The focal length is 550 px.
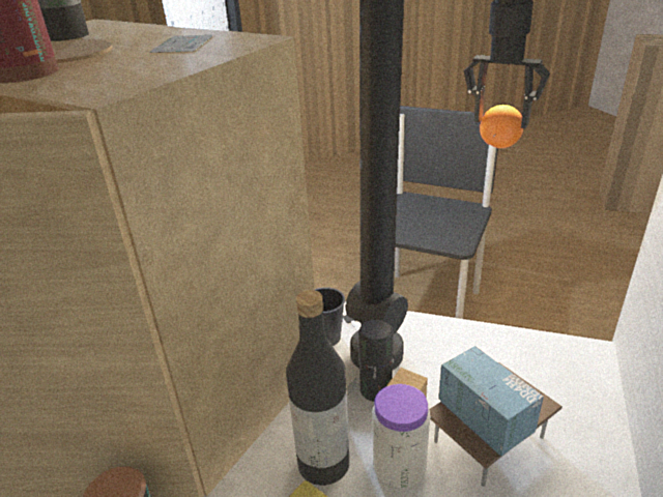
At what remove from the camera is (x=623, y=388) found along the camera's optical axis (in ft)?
2.902

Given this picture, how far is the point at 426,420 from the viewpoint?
713mm

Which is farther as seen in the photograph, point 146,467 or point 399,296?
point 399,296

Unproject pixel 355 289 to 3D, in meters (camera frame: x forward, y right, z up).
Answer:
(0.911, 0.040, -0.068)

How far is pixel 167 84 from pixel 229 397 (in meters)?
0.422

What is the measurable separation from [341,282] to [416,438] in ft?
6.540

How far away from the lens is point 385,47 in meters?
0.676

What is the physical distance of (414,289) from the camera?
2.617m

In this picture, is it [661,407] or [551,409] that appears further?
[551,409]

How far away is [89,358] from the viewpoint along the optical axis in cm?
61.0

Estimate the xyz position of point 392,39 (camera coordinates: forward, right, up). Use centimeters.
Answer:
(67.4, 7.4, 25.5)

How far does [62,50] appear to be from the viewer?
2.147 feet

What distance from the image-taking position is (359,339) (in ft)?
2.738

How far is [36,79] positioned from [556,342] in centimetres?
88.8

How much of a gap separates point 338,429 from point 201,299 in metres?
0.249

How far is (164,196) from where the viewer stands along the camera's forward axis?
0.557 metres

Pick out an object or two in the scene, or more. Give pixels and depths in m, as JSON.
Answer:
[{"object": "jar", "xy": [400, 435], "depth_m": 0.698}, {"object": "coaster", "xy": [80, 50], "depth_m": 0.650}, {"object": "can", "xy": [375, 357], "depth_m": 0.833}, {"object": "card", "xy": [181, 44], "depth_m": 0.666}]

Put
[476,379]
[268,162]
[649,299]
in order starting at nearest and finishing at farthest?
[268,162], [476,379], [649,299]
